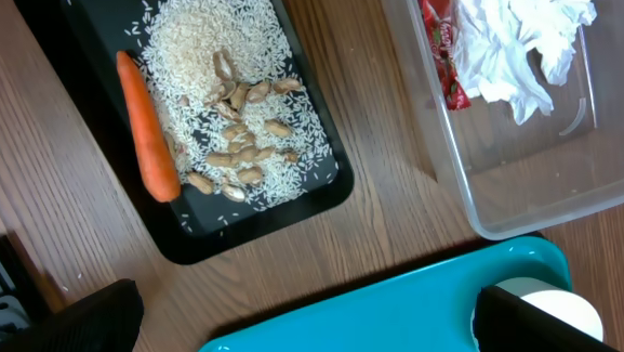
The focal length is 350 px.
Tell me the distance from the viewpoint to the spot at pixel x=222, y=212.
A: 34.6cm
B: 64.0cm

A

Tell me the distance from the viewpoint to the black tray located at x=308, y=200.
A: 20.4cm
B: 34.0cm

B

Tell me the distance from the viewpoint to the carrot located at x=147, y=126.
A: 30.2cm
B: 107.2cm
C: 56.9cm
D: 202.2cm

A

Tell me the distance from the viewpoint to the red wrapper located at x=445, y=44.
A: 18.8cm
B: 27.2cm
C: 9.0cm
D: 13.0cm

B

